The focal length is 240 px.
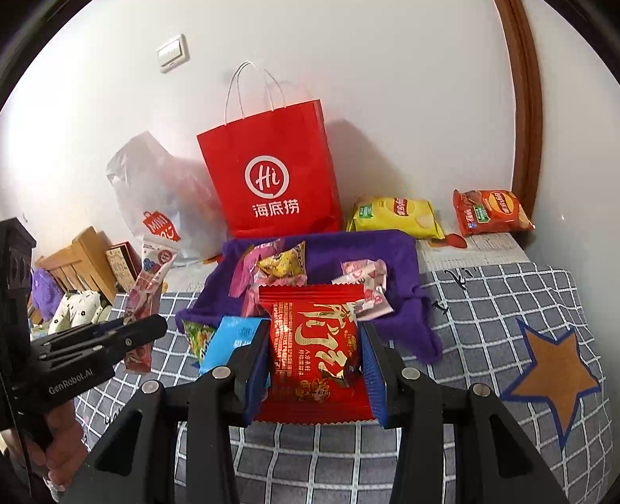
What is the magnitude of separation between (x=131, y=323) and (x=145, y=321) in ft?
0.038

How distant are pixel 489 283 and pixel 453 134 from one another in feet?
1.091

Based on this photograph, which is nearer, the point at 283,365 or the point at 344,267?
the point at 283,365

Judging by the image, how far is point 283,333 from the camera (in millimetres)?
103

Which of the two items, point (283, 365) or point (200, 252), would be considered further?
point (200, 252)

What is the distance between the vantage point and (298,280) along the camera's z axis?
328 mm

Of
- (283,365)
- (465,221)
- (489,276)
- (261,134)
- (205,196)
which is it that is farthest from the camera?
(205,196)

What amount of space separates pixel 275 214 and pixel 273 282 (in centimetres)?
18.1

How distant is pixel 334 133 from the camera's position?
47.3 centimetres

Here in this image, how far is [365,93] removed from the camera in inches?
16.24

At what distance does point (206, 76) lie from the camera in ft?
1.351

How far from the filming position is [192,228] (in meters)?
0.474

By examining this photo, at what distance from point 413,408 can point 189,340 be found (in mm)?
332

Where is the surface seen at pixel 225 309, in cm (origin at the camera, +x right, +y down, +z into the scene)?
(-13.8, 9.2, 37.0)

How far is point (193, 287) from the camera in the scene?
1.499 ft

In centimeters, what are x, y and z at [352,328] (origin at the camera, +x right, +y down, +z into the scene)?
(1.9, 3.4, 10.5)

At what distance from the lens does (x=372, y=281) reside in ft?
1.065

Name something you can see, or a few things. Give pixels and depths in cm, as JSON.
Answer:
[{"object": "yellow chip bag", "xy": [394, 211], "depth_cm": 45.9}, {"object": "orange chip bag", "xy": [489, 211], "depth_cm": 40.8}]
